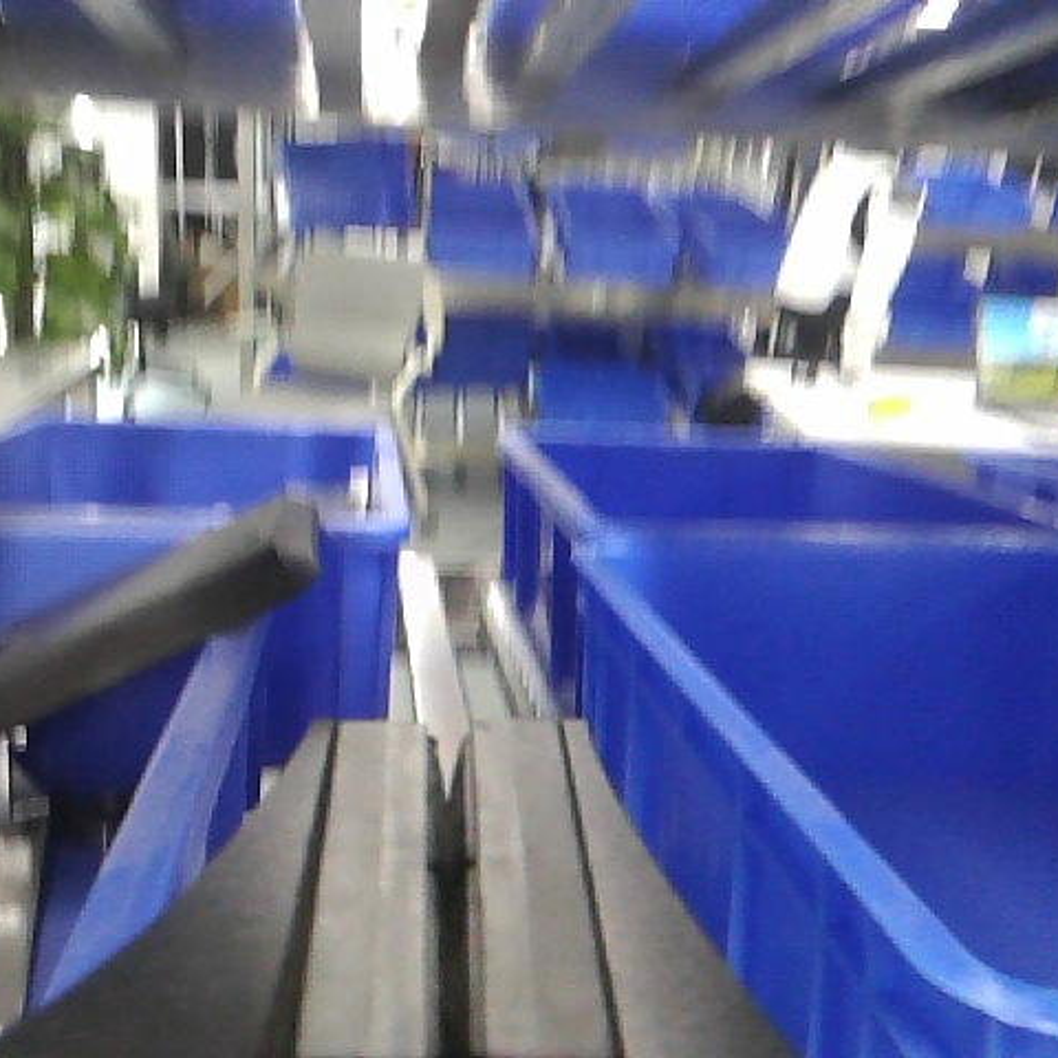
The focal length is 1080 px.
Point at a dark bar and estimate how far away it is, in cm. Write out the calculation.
Pixel: (36, 664)
Opposite edges: (7, 634), (46, 713)
Apparent size = √((46 - 7)² + (713 - 634)²) = 88 px
Actual size ≈ 4.0 cm
Distance from the camera = focal length · actual size / apparent size = 1080 · 4.0 / 88 = 49.1 cm
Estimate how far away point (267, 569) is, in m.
0.481
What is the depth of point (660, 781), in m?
0.501
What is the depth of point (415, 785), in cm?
10.1
